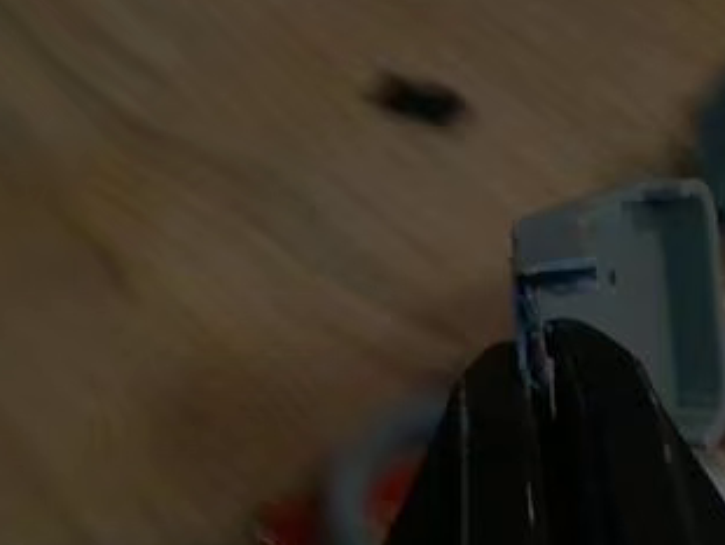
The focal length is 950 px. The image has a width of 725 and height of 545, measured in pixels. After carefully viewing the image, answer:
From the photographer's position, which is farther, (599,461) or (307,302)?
(307,302)

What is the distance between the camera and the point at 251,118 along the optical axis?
1.068 ft

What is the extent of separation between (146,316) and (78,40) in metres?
0.14

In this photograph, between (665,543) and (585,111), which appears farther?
(585,111)

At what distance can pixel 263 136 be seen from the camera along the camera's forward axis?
1.047ft

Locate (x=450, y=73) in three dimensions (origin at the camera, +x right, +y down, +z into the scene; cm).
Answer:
(3.1, -7.1, 33.4)

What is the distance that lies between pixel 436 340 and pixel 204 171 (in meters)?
0.10

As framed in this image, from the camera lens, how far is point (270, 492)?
24.0cm

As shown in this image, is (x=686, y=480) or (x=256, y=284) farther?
(x=256, y=284)

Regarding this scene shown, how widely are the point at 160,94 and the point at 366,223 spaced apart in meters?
0.10

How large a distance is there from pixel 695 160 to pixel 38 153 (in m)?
0.22

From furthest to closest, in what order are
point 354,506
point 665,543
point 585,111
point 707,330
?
point 585,111 → point 354,506 → point 707,330 → point 665,543

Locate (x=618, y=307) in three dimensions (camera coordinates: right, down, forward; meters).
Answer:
(0.035, 0.005, 0.128)

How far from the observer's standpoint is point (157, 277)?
285 mm

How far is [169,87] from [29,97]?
0.05 m

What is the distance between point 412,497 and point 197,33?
0.993 feet

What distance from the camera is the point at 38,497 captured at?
0.803ft

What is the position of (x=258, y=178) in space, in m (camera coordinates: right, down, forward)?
(-0.033, -0.030, 0.307)

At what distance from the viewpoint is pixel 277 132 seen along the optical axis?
1.051 feet

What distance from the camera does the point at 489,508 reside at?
3.01 inches

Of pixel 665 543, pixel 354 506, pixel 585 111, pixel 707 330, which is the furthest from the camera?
pixel 585 111

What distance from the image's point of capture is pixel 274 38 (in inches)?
13.89

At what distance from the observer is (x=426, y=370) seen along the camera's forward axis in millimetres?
257
